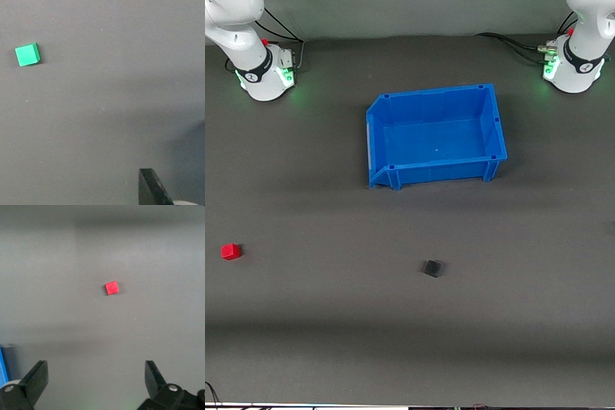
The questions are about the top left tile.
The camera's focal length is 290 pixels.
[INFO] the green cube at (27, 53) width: 45 millimeters
